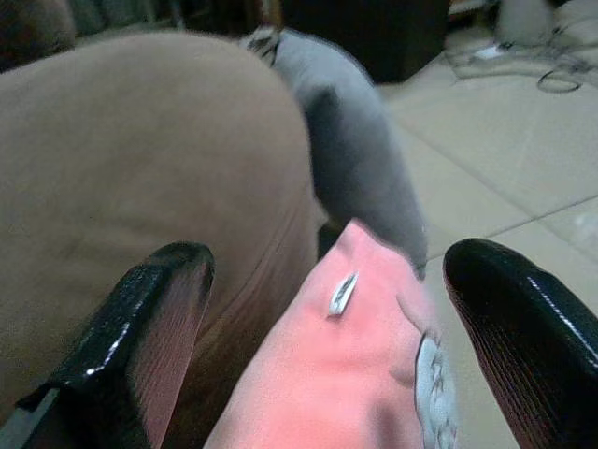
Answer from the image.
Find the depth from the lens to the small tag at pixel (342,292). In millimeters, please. 222
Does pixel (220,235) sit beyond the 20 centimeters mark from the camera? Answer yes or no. Yes.
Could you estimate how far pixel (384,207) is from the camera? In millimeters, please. 570
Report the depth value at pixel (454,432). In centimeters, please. 24.2
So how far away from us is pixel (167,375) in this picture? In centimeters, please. 7.4
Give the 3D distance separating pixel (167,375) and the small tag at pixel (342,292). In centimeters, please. 15.6
